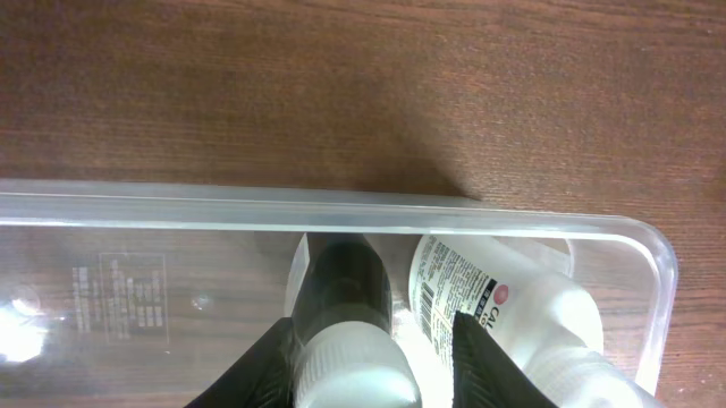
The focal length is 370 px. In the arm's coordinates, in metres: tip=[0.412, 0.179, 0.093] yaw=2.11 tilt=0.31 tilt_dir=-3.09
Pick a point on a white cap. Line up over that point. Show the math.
White cap: at (354, 373)
Going straight down, the gripper lands at: (358, 337)
Gap right in the picture ≈ -0.004 m
Gap up in the picture ≈ 0.005 m (as if seen from straight overhead; perspective puts the point's pixel below the landing spot)
Picture right, in the arm's axes = (cos(yaw), sin(yaw)) = (cos(2.11), sin(2.11)) = (-0.513, 0.858)
Picture up, in the arm's axes = (-sin(yaw), cos(yaw)) = (-0.858, -0.513)
Move = gap right · picture right + gap up · picture up = -0.004 · (-0.513, 0.858) + 0.005 · (-0.858, -0.513) = (-0.002, -0.006) m
New position = tip + move = (0.412, 0.179) + (-0.002, -0.006) = (0.410, 0.173) m
Distance to move = √((-0.002)² + (-0.006)²) = 0.006 m
Already lined up (within 0.02 m)? 0.006 < 0.02, so yes
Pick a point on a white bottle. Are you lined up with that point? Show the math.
White bottle: at (474, 278)
Going straight down, the gripper lands at: (358, 337)
Gap right in the picture ≈ 0.047 m
Gap up in the picture ≈ 0.001 m
Picture right, in the arm's axes = (cos(yaw), sin(yaw)) = (cos(2.11), sin(2.11)) = (-0.513, 0.858)
Picture up, in the arm's axes = (-sin(yaw), cos(yaw)) = (-0.858, -0.513)
Move = gap right · picture right + gap up · picture up = 0.047 · (-0.513, 0.858) + 0.001 · (-0.858, -0.513) = (-0.025, 0.040) m
New position = tip + move = (0.412, 0.179) + (-0.025, 0.040) = (0.387, 0.219) m
Distance to move = √((-0.025)² + 0.040²) = 0.047 m
Lined up (within 0.02 m)? 0.047 ≥ 0.02, so no
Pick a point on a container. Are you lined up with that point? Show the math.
Container: at (144, 265)
Going straight down, the gripper lands at: (358, 337)
Gap right in the picture ≈ -0.094 m
Gap up in the picture ≈ -0.011 m (as if seen from straight overhead; perspective puts the point's pixel above the landing spot)
Picture right, in the arm's axes = (cos(yaw), sin(yaw)) = (cos(2.11), sin(2.11)) = (-0.513, 0.858)
Picture up, in the arm's axes = (-sin(yaw), cos(yaw)) = (-0.858, -0.513)
Move = gap right · picture right + gap up · picture up = -0.094 · (-0.513, 0.858) + (-0.011) · (-0.858, -0.513) = (0.058, -0.075) m
New position = tip + move = (0.412, 0.179) + (0.058, -0.075) = (0.470, 0.104) m
Distance to move = √(0.058² + (-0.075)²) = 0.095 m
Lined up (within 0.02 m)? 0.095 ≥ 0.02, so no
